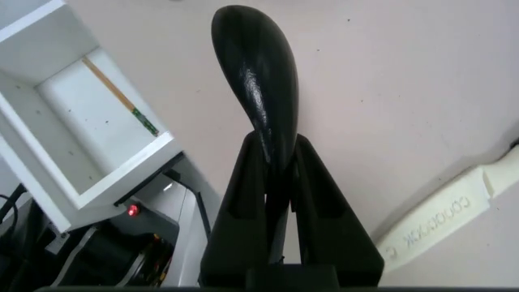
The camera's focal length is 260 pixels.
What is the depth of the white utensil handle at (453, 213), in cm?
16.2
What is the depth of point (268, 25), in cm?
10.8
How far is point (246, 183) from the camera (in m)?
0.095
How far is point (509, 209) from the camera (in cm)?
19.0
